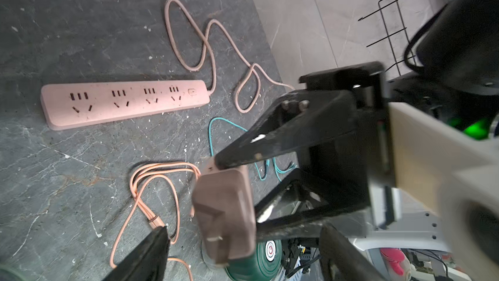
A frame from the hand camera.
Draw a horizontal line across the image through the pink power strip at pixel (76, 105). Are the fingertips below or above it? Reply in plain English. The fingertips appear below the pink power strip at pixel (76, 105) in the image.
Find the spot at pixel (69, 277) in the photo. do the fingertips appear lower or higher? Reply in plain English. In the photo, the fingertips appear higher than the spot at pixel (69, 277).
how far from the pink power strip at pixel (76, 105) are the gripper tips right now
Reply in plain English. The pink power strip is located 23.9 cm from the end effector's fingertips.
